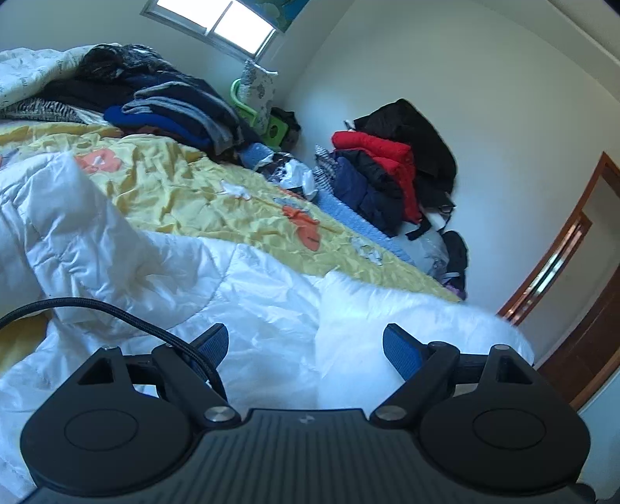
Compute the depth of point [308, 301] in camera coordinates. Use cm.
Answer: 26.7
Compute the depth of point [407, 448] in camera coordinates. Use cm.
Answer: 4.7
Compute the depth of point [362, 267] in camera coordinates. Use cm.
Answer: 56.1
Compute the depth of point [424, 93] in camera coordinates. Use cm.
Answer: 194.0
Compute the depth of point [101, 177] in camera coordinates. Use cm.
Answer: 28.7
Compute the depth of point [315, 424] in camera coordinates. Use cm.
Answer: 5.6
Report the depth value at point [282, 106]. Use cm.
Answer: 255.2
